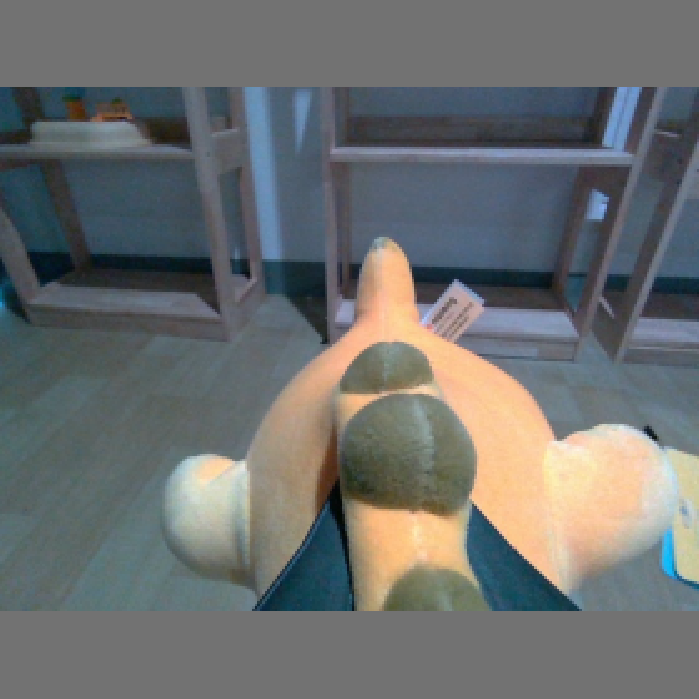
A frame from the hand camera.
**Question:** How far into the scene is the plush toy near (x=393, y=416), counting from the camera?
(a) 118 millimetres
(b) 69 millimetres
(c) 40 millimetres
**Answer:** (b) 69 millimetres

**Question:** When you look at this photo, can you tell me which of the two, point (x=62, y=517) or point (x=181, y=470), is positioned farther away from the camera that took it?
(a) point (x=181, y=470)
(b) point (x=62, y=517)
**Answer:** (b) point (x=62, y=517)

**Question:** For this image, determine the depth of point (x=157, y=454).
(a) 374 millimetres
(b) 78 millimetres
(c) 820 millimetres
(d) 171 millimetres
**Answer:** (c) 820 millimetres

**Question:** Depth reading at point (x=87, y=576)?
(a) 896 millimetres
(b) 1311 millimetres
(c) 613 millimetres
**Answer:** (c) 613 millimetres

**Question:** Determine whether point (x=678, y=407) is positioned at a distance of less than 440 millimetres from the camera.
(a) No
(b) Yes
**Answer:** (a) No

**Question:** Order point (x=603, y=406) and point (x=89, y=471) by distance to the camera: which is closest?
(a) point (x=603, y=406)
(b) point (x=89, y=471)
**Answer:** (b) point (x=89, y=471)

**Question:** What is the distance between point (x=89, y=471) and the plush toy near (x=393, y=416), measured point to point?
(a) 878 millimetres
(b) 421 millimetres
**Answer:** (a) 878 millimetres

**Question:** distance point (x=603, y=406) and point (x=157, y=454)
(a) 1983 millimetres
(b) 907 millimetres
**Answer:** (b) 907 millimetres

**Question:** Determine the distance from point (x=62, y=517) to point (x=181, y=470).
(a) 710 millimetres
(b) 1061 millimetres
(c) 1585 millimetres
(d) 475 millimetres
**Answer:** (a) 710 millimetres

